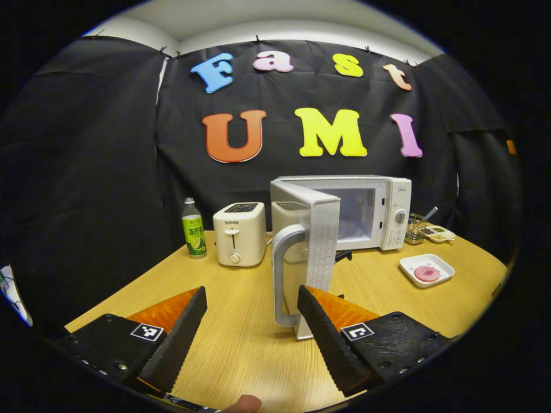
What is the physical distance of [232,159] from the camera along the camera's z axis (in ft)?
2.721

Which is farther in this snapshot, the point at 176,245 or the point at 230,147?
the point at 176,245

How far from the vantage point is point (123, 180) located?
2.020 feet

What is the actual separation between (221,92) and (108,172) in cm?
73.1

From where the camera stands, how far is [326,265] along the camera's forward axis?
16.4 centimetres

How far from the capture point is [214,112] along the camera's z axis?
2.603ft

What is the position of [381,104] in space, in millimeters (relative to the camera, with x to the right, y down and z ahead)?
(621, -649, 750)

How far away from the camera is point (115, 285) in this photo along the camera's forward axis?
1.678ft

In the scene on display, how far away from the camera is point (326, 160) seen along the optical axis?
2.671 feet

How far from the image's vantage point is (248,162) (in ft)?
2.722

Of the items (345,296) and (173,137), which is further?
(173,137)

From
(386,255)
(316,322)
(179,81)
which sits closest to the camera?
(316,322)

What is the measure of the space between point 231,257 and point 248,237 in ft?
0.249

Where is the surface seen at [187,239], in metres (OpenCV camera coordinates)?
(-0.247, 0.107, 0.467)

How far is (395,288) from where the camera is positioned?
0.981 feet

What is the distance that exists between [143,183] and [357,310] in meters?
0.969

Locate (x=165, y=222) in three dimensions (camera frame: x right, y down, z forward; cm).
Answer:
(-58.9, 10.0, 85.7)

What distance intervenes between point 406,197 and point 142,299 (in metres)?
0.722

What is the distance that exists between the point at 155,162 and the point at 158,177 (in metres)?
0.099

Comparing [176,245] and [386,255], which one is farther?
[176,245]

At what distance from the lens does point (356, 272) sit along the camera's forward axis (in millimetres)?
393

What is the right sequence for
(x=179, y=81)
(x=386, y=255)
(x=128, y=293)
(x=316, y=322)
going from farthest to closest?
(x=179, y=81) > (x=386, y=255) > (x=128, y=293) > (x=316, y=322)

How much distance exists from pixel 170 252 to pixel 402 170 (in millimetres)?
1350
